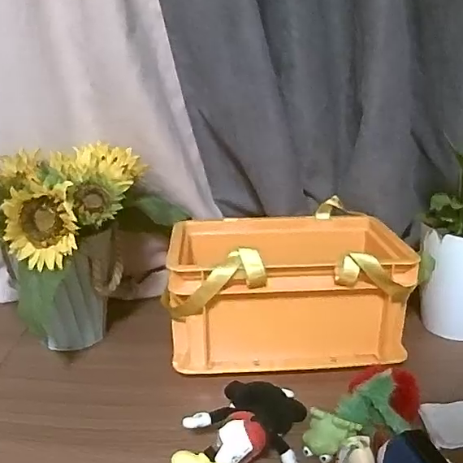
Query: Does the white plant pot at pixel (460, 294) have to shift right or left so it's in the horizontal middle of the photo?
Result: left
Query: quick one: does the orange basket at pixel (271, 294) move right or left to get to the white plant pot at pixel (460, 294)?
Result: right
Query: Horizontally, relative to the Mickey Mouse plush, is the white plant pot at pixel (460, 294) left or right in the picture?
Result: right
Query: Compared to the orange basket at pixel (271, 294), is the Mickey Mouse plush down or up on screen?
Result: down
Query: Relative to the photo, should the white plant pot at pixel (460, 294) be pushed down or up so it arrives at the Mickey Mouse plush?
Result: down
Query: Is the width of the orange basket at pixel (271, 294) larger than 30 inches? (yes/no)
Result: no
